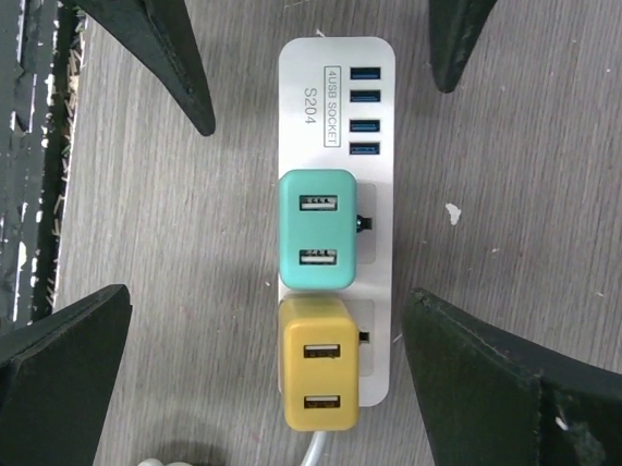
**To be placed on the yellow plug at 319,333, does the teal plug at 316,191 have to go down or up in the frame?**
Down

**Is the white power strip to be moved right or left in the image to line up with the gripper, which stays still?**
Left

**Assuming the white power strip stays put, should the teal plug at 316,191 be carried down or up in the picture to reach it?**
Up

